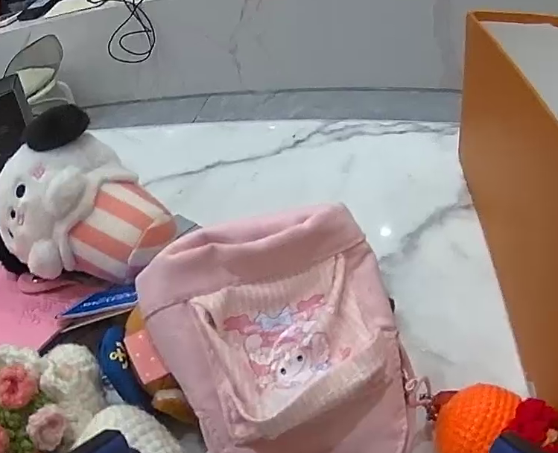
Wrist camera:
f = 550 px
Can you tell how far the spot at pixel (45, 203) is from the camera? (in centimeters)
Seen from the camera, the spot at pixel (45, 203) lies at a depth of 27.7 centimetres.
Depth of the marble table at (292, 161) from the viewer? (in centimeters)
The range from the camera to the marble table at (292, 161) is 43.3 centimetres.
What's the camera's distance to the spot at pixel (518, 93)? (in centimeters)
The scene depth at the spot at pixel (518, 93) is 25.4 centimetres.
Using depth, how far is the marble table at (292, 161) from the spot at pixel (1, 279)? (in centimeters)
The actual distance between the marble table at (292, 161) and the spot at pixel (1, 279) is close to 23.1 centimetres.
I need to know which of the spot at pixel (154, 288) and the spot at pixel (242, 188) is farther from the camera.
Of the spot at pixel (154, 288) and the spot at pixel (242, 188), the more remote from the camera is the spot at pixel (242, 188).
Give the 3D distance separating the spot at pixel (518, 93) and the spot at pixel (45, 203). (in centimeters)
The spot at pixel (518, 93) and the spot at pixel (45, 203) are 24.6 centimetres apart.
